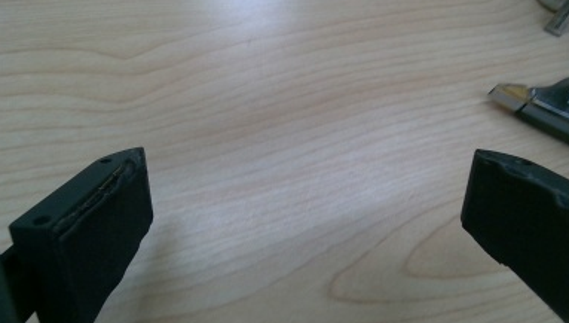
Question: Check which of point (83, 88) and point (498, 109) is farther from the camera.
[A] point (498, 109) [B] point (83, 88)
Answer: A

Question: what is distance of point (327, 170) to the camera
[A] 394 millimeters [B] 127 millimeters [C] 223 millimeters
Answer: B

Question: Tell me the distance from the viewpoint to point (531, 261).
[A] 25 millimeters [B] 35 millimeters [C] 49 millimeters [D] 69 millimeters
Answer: D

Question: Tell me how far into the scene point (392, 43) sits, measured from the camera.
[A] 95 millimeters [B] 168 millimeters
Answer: B

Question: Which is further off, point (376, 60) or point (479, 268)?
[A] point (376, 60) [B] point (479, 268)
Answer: A

